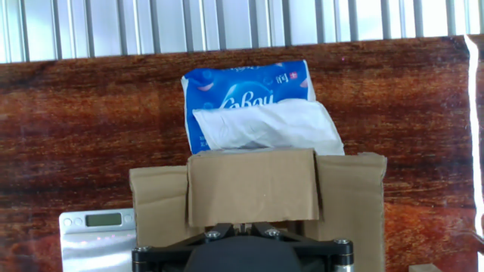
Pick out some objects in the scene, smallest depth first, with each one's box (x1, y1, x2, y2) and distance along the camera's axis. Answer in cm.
- open cardboard box: [130, 149, 386, 272]; 28.1 cm
- white tissue: [193, 99, 344, 155]; 36.5 cm
- blue tissue pack: [182, 60, 315, 154]; 37.8 cm
- silver digital scale: [59, 209, 136, 272]; 40.5 cm

